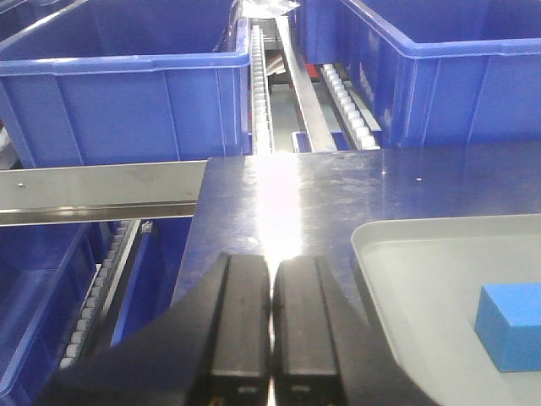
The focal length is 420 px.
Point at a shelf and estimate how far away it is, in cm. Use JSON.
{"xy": [101, 187], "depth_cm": 61.6}
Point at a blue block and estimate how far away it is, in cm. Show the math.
Location: (512, 326)
Endpoints: (507, 284), (507, 372)
Apparent size = 372 − 284 = 88 px
Physical size ≈ 4.6 cm
Depth = focal length × physical size / apparent size = 420 × 4.6 / 88 = 22.0 cm
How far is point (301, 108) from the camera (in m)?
0.768
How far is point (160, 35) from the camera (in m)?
0.961
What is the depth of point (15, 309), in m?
1.067
